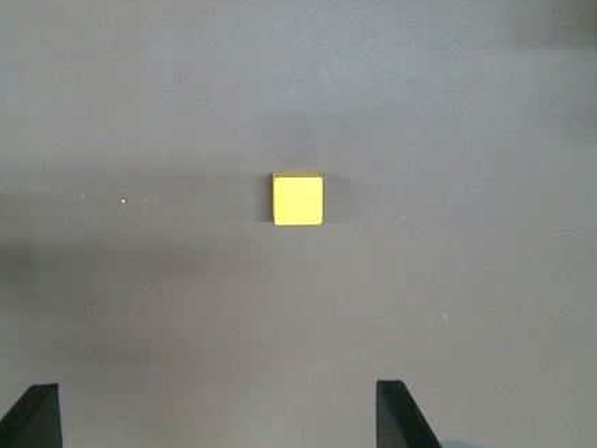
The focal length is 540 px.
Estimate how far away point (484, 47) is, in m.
0.57
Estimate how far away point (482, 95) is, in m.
0.58
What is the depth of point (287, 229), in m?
0.60
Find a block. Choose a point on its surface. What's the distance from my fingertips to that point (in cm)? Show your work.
Where the fingertips would meet: at (218, 391), depth ≈ 16.4 cm
Block: at (297, 199), depth ≈ 55.1 cm
Ahead = object depth - fingertip depth = 55.1 - 16.4 = 38.7 cm
Right of the fingertips ≈ 5.5 cm
Down from the fingertips ≈ -5.7 cm
Straight-line distance = √(ahead² + right² + down²) = √(38.7² + 5.5² + (-5.7)²) = 39.5 cm
